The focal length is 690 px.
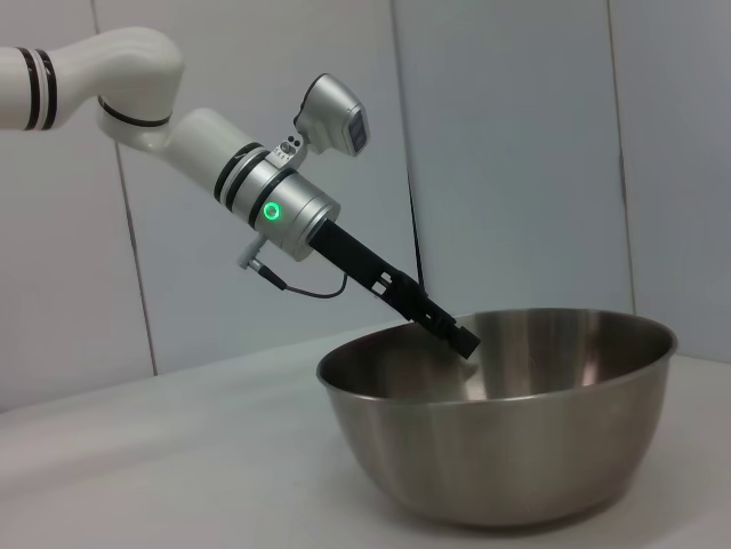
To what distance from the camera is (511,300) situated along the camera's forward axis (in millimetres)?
836

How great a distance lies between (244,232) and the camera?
0.86 meters

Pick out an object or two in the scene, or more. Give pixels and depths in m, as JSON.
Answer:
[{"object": "bowl", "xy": [514, 445], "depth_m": 0.350}]

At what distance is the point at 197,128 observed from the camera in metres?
0.52

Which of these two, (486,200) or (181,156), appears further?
(486,200)

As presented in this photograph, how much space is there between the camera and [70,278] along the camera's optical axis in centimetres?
77.5

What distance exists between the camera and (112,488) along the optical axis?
1.699 ft

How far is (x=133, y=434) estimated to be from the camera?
63.5 cm

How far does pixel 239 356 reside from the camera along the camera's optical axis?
34.18 inches

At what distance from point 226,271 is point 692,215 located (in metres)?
0.52

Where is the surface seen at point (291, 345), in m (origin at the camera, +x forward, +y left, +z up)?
(0.892, 0.105, -0.090)

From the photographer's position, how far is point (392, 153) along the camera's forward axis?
94.5 cm

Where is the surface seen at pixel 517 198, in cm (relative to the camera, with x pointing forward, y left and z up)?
(79.1, -16.5, 8.9)

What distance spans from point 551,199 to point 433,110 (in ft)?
0.74

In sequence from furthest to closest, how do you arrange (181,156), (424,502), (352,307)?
(352,307) > (181,156) > (424,502)

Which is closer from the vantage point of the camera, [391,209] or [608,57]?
[608,57]

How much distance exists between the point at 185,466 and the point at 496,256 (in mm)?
455

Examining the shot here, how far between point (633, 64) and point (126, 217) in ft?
1.83
